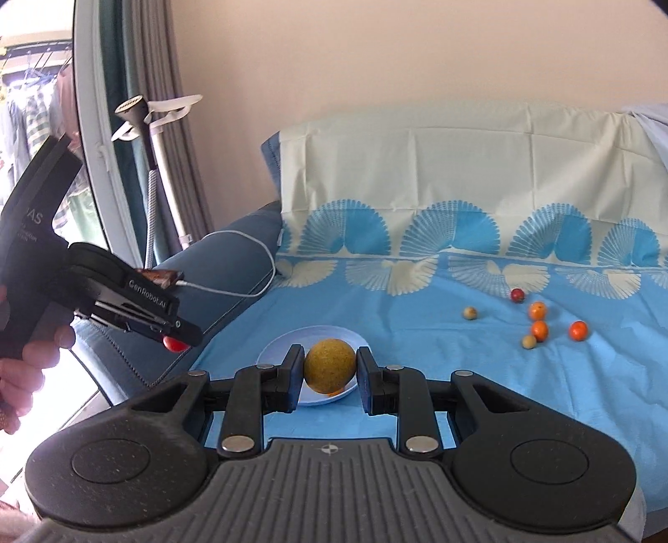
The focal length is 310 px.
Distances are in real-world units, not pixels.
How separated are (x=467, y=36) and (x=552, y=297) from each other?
73.9 centimetres

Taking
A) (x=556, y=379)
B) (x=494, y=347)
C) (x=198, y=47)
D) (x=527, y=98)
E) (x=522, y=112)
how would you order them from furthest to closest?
(x=198, y=47) > (x=527, y=98) > (x=522, y=112) > (x=494, y=347) > (x=556, y=379)

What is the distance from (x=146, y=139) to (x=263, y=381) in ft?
3.251

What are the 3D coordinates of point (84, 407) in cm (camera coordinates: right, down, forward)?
(-96.6, 49.8, 86.6)

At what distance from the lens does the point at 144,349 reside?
0.439m

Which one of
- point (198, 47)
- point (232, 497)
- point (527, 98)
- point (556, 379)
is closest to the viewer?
point (232, 497)

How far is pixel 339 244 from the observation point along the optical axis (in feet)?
2.776

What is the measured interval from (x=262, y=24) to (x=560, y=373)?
49.02 inches

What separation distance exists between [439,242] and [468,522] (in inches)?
30.21

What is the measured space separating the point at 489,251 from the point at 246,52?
1004mm

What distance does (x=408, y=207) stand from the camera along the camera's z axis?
0.763 m

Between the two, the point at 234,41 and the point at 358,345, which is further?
the point at 234,41

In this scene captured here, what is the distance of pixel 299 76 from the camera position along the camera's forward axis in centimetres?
85.0

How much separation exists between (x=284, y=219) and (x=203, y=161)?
549 millimetres

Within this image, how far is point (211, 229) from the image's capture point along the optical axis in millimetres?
1236

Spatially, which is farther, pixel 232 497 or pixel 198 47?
pixel 198 47

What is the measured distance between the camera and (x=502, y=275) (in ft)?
2.148

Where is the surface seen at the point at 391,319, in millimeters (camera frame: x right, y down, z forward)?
(120, 77, 604)

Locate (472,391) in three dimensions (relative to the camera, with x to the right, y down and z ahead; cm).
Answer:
(4.1, 3.2, 7.9)

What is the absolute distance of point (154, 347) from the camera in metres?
0.459

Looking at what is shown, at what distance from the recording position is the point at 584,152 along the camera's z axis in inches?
21.47

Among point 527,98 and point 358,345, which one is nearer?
point 358,345

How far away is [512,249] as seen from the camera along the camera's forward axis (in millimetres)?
648
